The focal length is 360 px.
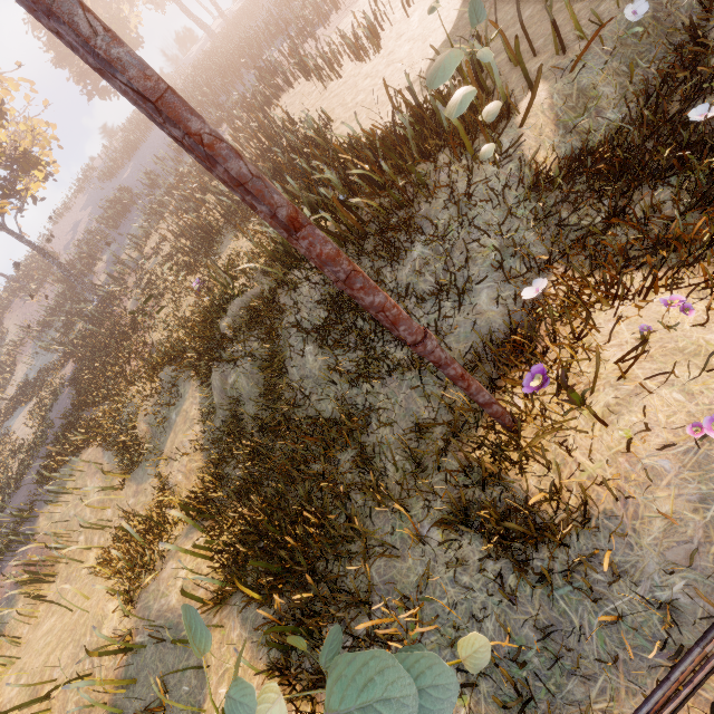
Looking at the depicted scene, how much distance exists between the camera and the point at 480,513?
3283mm

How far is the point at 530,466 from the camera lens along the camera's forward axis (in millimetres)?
3451

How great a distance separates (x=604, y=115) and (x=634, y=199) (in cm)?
163

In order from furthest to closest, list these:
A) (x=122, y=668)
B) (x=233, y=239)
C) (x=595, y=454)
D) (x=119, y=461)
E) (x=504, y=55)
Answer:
(x=233, y=239) > (x=119, y=461) > (x=504, y=55) > (x=122, y=668) > (x=595, y=454)

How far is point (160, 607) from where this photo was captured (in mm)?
6602

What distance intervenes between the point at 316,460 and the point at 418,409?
77.7 inches

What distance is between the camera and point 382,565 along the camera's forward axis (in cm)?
404

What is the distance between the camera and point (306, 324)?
6.86 m

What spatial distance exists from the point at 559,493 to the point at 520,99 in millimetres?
5943

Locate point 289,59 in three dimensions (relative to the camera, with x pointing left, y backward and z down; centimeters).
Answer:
(396, -2095, -1745)

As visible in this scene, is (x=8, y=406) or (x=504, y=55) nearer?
(x=504, y=55)

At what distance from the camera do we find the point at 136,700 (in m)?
5.75

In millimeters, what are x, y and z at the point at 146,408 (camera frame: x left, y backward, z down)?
(6470, -10984, 1596)

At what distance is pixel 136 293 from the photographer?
18.3 m

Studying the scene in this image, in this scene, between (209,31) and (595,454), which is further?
(209,31)

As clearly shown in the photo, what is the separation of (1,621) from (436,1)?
1838 cm

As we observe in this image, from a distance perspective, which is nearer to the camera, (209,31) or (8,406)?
(8,406)

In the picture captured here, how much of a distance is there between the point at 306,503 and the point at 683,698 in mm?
4120

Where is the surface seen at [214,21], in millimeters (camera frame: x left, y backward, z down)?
(27368, -68688, -64502)

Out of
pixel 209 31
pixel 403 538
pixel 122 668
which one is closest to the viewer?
pixel 403 538

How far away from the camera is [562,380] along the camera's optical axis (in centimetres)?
324

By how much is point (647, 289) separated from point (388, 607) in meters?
4.04

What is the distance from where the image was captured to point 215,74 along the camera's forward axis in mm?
30344
